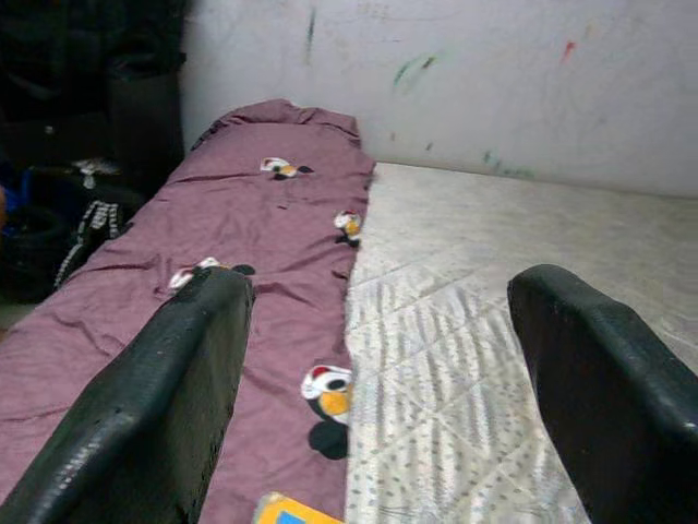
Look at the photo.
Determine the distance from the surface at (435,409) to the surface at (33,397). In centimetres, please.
Approximately 48 cm
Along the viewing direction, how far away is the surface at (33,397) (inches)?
Approximately 20 in
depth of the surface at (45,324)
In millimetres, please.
Approximately 624 mm
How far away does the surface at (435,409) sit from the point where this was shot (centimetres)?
Approximately 58 cm
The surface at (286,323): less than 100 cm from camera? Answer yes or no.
Yes
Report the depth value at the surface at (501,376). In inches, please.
Approximately 25 in
